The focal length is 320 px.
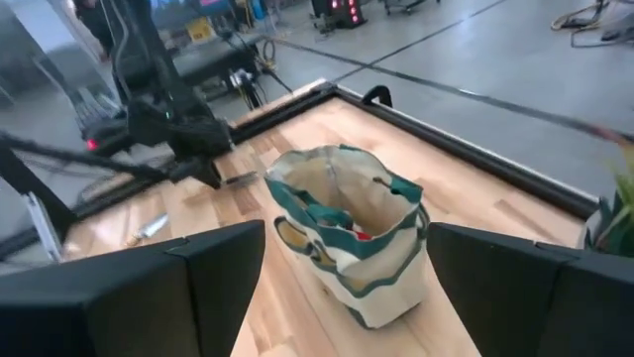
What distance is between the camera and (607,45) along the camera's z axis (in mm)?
2351

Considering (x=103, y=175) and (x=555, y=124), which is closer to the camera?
(x=103, y=175)

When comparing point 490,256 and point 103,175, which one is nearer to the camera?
point 490,256

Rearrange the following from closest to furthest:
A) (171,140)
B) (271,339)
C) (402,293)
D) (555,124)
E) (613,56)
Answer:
(402,293) < (271,339) < (171,140) < (555,124) < (613,56)

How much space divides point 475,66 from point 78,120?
2777 mm

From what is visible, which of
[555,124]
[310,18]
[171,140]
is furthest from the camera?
[310,18]

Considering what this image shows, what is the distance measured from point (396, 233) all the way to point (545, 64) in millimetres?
2822

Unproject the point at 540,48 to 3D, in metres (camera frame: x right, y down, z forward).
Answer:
(1.824, -1.084, 2.617)

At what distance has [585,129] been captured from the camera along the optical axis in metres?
1.741

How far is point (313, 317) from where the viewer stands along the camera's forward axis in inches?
15.25

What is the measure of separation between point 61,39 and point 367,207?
4.373m

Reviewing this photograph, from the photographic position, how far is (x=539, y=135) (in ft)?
5.956

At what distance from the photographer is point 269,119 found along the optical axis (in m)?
0.859

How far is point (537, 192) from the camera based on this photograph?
424 mm

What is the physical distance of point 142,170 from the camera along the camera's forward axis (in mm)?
759

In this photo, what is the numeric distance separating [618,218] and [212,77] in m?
1.142

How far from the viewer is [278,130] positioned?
82.3cm

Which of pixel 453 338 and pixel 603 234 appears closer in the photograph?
pixel 603 234

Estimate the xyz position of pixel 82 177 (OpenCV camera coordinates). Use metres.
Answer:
(-0.606, -0.009, 0.827)

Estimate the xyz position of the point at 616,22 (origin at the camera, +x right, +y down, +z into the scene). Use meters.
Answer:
(2.327, -1.230, 2.501)

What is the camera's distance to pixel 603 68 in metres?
2.129

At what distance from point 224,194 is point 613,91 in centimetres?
239.9

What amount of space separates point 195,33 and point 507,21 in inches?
127.22
